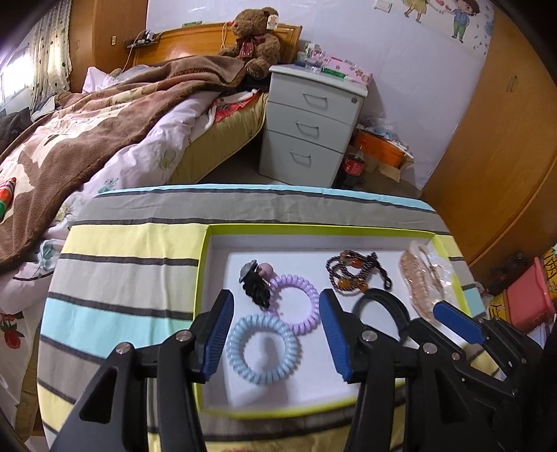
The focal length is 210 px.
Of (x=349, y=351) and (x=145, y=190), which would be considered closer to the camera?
(x=349, y=351)

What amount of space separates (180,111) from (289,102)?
46.4cm

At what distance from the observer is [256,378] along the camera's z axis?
13.2cm

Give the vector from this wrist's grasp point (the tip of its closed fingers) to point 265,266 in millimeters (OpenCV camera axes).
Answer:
(-8, -12, 52)

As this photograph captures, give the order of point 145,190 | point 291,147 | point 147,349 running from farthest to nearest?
point 291,147
point 145,190
point 147,349

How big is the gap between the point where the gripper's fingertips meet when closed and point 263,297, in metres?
0.033

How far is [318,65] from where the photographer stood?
74.1cm

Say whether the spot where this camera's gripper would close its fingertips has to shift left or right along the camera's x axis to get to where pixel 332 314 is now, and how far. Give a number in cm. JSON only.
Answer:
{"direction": "right", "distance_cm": 2.8}

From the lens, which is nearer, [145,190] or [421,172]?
[145,190]

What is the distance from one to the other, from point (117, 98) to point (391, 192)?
1.635m

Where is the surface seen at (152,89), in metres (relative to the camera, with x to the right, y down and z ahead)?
(-0.512, -0.625, 0.615)

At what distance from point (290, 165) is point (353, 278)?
0.888m

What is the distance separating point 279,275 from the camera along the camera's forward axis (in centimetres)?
19.3

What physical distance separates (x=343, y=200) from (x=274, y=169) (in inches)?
32.32

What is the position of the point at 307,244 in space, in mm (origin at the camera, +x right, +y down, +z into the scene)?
(31, 6, 211)

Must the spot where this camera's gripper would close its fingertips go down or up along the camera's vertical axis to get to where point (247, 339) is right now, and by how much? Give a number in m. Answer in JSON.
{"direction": "down", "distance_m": 0.044}

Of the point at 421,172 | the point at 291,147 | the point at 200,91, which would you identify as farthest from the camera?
the point at 421,172

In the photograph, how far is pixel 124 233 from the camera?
0.194m

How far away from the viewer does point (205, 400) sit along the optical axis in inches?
4.26

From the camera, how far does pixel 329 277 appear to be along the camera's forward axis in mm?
194

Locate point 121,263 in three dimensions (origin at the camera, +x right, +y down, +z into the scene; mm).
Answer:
(-154, 24, 173)

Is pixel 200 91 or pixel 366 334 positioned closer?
pixel 366 334

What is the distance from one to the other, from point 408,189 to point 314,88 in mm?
984

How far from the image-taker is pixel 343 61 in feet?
2.511

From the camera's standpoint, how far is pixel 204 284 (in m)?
0.161

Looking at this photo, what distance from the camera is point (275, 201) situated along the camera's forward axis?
253 mm

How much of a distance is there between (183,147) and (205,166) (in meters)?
0.167
